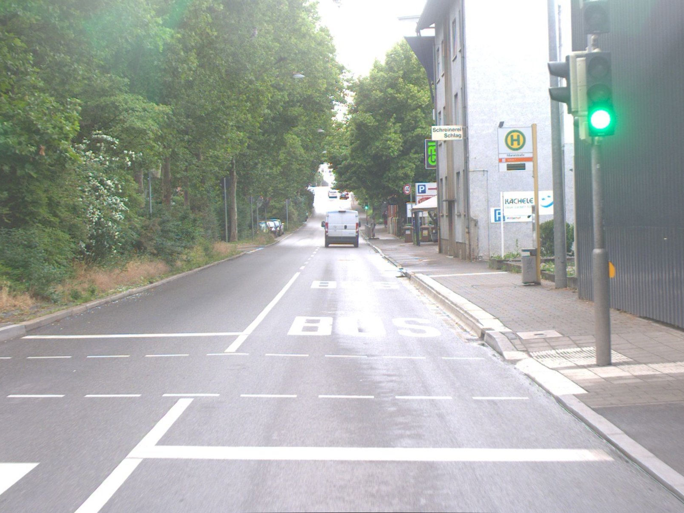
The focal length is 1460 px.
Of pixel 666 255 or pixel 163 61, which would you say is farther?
pixel 163 61

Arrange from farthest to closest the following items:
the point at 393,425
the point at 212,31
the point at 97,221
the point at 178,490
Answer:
the point at 212,31 > the point at 97,221 > the point at 393,425 > the point at 178,490

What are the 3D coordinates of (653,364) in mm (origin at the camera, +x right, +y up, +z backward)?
(3239, -1116, -15229)

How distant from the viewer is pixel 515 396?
13607 millimetres

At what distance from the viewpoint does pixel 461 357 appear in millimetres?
17591

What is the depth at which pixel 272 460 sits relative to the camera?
9.80 meters

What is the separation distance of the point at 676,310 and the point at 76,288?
12.3 metres

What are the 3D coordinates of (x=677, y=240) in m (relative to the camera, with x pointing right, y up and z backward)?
(4.25, 0.20, -18.53)

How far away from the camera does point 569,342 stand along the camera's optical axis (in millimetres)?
17830

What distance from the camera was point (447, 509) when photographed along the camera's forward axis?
8.10m

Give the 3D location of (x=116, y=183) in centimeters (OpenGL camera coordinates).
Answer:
(-508, 164, -3301)

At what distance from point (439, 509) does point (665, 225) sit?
12195 millimetres

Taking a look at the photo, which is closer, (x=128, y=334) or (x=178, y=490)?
(x=178, y=490)

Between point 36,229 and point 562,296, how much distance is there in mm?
9522

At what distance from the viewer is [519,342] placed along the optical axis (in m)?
18.1

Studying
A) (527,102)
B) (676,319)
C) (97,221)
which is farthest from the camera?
(527,102)

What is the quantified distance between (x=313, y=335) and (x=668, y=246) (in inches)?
197

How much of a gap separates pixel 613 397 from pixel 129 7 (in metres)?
20.9

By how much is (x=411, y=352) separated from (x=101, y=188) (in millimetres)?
15817

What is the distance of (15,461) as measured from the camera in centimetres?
967

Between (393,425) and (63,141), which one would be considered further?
(63,141)

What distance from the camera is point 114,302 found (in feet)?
92.9

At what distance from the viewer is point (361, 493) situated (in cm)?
863
